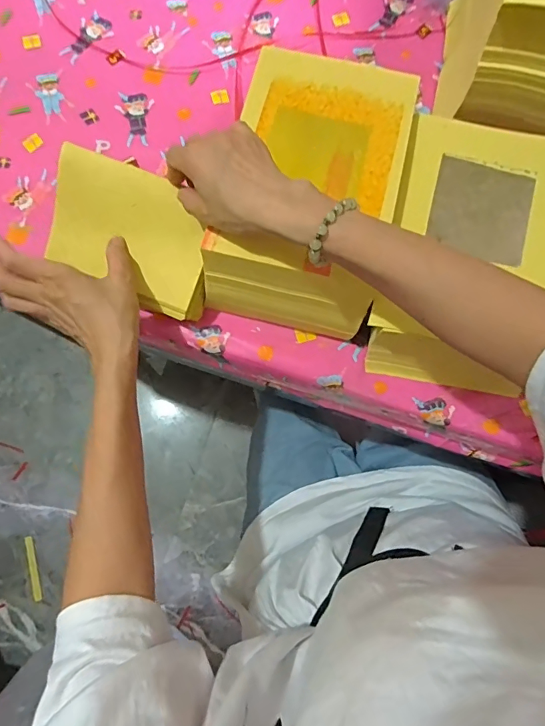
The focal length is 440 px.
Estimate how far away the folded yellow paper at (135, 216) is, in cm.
44.3
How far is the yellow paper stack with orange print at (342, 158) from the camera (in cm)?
44.2
